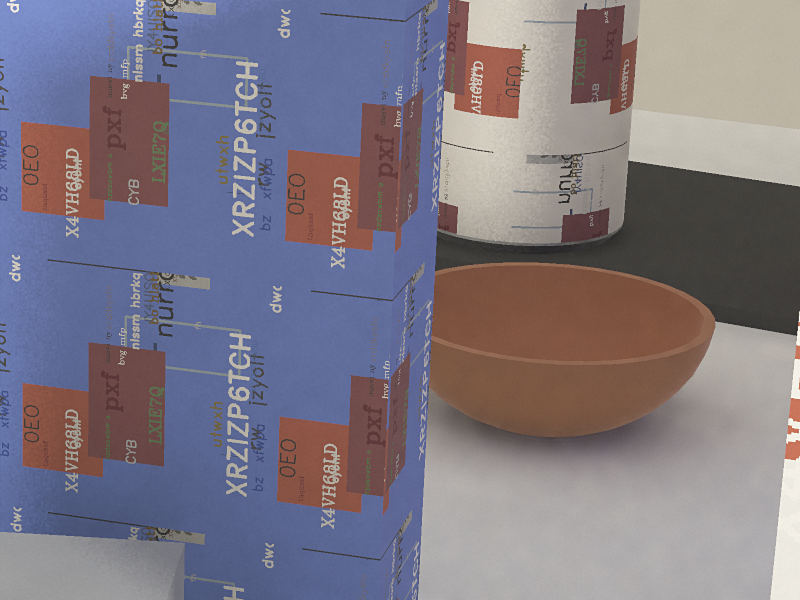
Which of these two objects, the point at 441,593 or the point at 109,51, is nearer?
the point at 109,51

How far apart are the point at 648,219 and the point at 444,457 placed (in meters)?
0.24

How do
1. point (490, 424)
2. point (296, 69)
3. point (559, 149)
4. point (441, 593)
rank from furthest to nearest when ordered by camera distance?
point (559, 149) → point (490, 424) → point (441, 593) → point (296, 69)

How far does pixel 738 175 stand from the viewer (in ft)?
3.04

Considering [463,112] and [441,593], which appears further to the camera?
[463,112]

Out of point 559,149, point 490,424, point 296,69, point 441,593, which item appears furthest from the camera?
point 559,149

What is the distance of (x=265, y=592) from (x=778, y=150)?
0.55 metres

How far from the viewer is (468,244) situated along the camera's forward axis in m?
0.79

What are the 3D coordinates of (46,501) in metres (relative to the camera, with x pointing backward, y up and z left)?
(-0.474, -0.041, 0.072)

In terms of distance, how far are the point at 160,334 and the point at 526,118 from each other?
33.4 cm

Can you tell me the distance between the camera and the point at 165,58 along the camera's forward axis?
0.44 m

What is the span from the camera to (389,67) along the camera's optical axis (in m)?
0.43

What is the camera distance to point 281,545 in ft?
1.52

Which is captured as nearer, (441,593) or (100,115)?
(100,115)

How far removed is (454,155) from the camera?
78.5cm

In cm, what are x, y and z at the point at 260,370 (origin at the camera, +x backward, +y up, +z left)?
(-45.4, -1.4, 2.7)

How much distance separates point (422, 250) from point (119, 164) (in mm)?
63

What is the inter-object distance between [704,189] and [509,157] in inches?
5.20

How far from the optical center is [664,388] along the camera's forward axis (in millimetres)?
627

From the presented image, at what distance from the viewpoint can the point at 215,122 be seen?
17.37 inches

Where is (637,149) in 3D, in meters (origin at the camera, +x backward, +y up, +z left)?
(-0.960, 0.062, -0.098)

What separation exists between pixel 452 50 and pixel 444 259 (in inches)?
2.74

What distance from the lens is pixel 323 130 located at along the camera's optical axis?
0.44m
